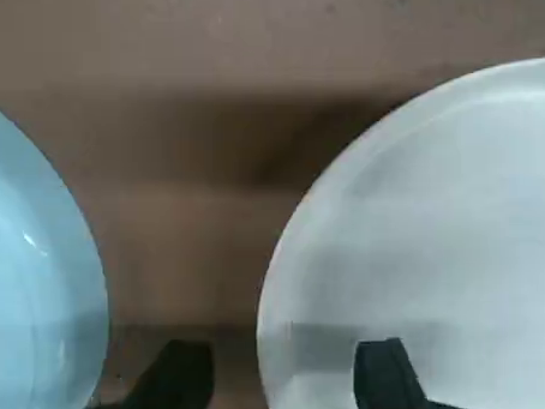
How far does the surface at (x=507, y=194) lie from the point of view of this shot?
About 0.152 m from the camera.
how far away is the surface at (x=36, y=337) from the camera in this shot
Around 0.148 m.
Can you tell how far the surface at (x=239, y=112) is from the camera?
It's roughly 0.151 m from the lens.
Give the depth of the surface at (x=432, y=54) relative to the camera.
That's 0.144 m.
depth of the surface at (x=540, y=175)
The depth is 0.150 m.
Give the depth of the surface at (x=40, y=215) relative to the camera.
0.144 m from the camera.
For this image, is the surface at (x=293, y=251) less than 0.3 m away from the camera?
Yes
